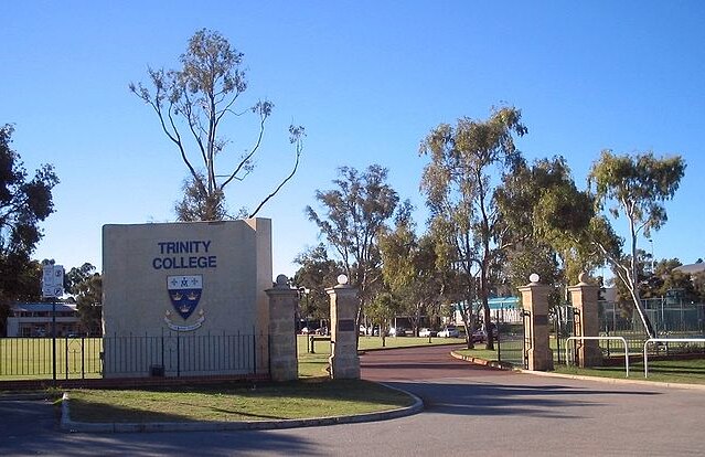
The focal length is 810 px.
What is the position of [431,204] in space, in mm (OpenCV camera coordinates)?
(4360, -1302, 44438)

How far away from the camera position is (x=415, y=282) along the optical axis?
157ft

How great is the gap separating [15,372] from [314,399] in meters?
16.4

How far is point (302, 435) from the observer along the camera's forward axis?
13195 millimetres

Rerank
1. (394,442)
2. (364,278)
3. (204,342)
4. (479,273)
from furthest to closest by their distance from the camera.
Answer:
(364,278) > (479,273) > (204,342) > (394,442)

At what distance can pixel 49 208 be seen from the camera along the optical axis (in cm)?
2527

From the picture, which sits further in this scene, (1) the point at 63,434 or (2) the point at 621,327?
(2) the point at 621,327

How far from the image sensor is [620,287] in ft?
218

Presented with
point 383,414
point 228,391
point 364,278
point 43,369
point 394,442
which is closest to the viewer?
point 394,442

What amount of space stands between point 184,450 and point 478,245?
34088 millimetres

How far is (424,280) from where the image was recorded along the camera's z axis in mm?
47188

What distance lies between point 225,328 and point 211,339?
528mm

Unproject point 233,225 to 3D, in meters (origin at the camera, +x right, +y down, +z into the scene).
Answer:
(-3.64, -0.08, 24.72)

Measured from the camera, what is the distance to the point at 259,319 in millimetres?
24594

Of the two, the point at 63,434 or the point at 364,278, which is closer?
the point at 63,434

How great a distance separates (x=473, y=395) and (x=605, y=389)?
3.62 meters

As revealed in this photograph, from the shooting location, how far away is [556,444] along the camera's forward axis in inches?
467

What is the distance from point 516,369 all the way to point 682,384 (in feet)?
24.9

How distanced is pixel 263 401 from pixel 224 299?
7340mm

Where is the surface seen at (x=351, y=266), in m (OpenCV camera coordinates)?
(-0.08, 2.90, 61.69)

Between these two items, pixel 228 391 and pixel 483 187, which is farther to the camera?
pixel 483 187

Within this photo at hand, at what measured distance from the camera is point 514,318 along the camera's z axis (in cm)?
6334

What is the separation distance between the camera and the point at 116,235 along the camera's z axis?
24.5 metres
